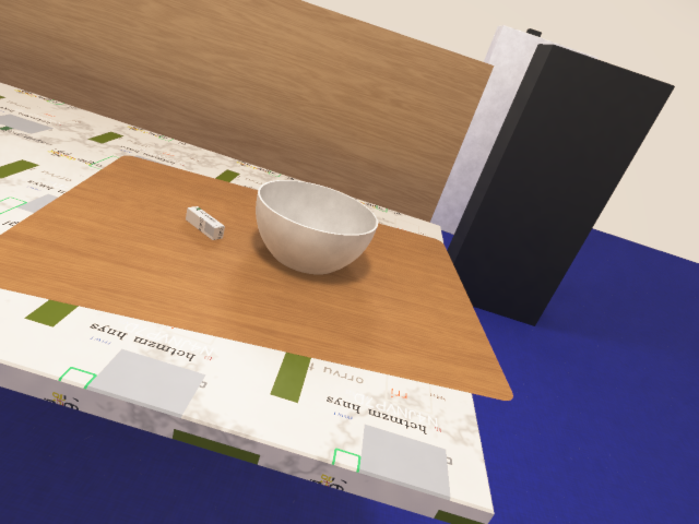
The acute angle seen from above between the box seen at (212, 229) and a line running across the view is 39°.
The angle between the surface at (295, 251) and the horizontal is 69°.
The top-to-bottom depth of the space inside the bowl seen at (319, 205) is 78 millimeters.
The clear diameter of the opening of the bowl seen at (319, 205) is 165 millimeters.
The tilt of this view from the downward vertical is 64°.
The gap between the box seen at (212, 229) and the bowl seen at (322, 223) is 44 millimeters.
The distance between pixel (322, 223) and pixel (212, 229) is 174 millimeters.
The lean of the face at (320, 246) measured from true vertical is 9°.
